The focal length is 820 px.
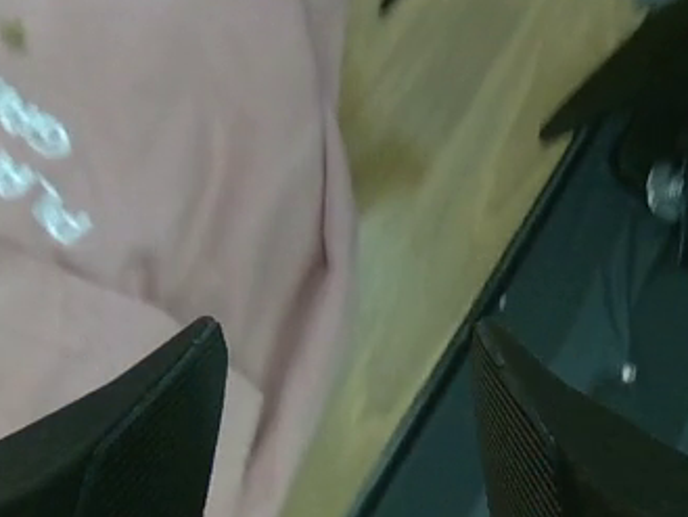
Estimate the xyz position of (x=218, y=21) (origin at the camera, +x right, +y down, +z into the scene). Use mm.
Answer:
(-51, -96, 332)

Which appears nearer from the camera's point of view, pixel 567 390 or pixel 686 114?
pixel 567 390

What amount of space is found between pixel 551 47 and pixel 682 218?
0.112 m

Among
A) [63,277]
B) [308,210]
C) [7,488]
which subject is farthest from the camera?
[308,210]

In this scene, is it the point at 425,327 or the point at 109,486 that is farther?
the point at 425,327

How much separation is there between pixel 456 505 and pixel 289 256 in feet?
0.422

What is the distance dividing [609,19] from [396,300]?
0.200 meters

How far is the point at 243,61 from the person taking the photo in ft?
1.090

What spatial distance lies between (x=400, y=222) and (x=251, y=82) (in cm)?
8.7

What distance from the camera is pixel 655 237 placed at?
0.414 metres

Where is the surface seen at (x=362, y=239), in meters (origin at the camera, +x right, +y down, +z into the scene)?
(0.008, -0.008, 0.348)

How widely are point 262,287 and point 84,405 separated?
0.728ft

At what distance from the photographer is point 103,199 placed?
11.98 inches

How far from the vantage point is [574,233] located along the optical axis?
1.298ft

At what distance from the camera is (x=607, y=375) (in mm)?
391

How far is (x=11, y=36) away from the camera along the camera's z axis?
298 mm

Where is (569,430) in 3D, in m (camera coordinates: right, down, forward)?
(0.025, 0.019, 0.091)

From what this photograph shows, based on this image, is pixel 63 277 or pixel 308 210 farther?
pixel 308 210

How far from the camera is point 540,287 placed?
38.3cm

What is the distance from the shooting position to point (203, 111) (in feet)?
1.064

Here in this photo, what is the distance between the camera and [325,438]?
33.0 centimetres

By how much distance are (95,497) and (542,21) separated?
37.3cm

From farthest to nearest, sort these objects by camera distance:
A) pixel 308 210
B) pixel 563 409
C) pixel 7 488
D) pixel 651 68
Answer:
pixel 308 210, pixel 651 68, pixel 563 409, pixel 7 488
